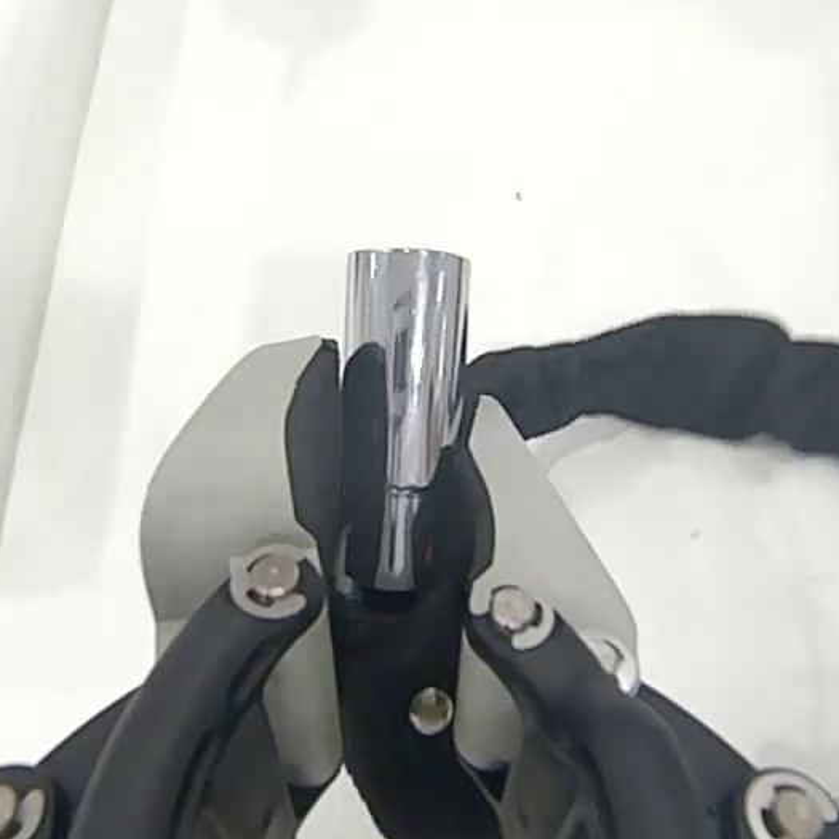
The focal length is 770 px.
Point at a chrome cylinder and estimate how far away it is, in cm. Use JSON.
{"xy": [408, 298], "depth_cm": 11.3}
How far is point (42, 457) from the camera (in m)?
0.230
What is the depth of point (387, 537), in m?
0.108
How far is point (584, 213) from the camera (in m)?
0.245
